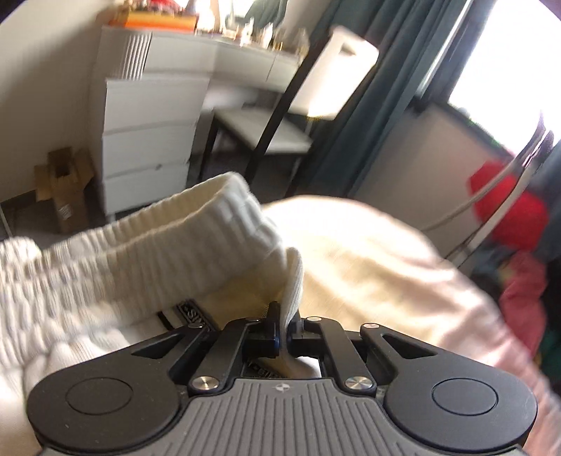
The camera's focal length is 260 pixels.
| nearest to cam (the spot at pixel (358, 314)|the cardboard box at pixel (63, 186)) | the spot at pixel (358, 314) |
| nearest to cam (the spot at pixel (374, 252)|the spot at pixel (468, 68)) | the spot at pixel (374, 252) |
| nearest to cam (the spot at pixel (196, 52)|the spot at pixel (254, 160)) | the spot at pixel (196, 52) |
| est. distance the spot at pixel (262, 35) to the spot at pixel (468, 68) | 1.14m |
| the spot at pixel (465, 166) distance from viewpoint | 1.09m |
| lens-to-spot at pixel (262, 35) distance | 0.98m |
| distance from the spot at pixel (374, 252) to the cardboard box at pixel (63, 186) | 1.08m |
